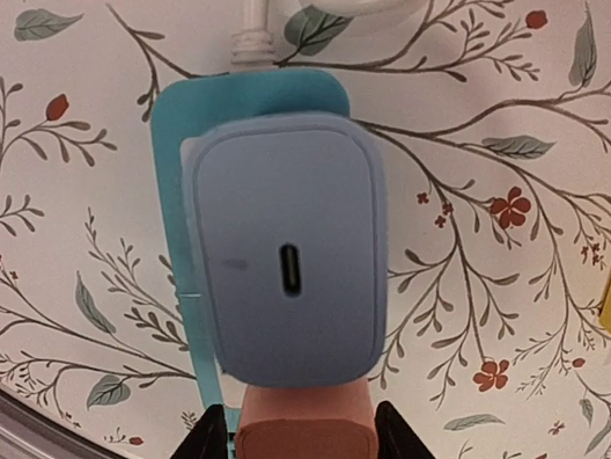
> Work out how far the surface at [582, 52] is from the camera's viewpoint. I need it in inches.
4.2 in
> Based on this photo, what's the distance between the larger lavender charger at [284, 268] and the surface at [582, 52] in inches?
5.3 in
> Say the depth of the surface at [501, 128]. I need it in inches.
4.6 in
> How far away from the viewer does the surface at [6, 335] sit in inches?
5.8 in
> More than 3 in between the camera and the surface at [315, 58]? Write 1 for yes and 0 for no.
1
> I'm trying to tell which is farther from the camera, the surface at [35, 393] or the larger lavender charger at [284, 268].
the surface at [35, 393]
